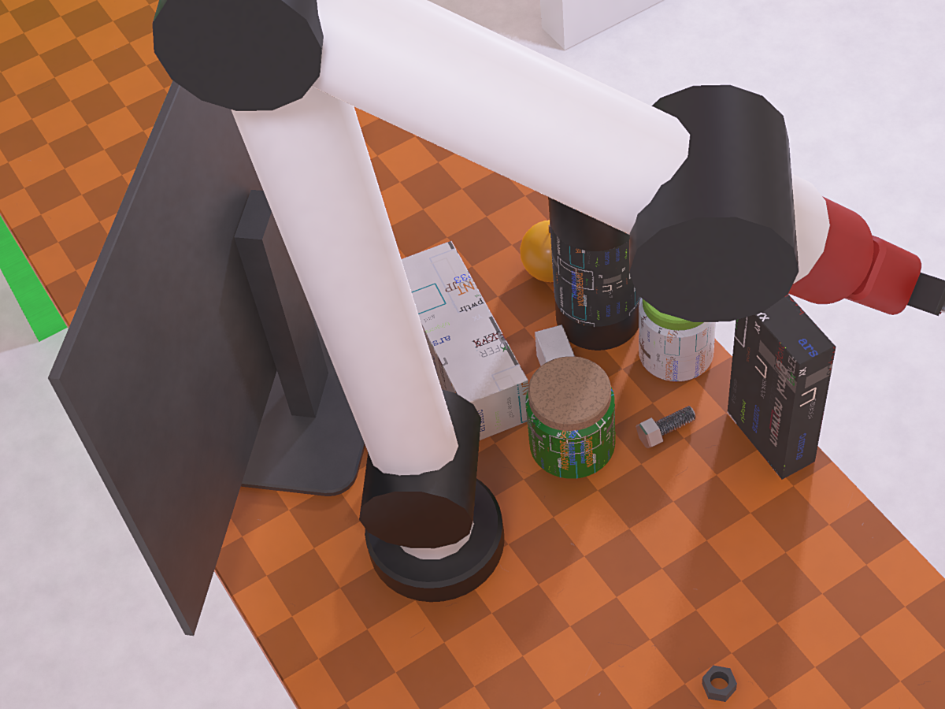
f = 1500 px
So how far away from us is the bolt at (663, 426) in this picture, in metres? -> 1.44 meters
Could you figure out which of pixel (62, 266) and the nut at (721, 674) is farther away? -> pixel (62, 266)
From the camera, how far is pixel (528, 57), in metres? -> 0.87 meters
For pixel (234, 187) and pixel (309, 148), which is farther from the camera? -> pixel (234, 187)
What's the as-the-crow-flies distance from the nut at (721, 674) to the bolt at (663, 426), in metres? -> 0.25 meters
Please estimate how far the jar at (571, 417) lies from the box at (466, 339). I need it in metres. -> 0.15 meters
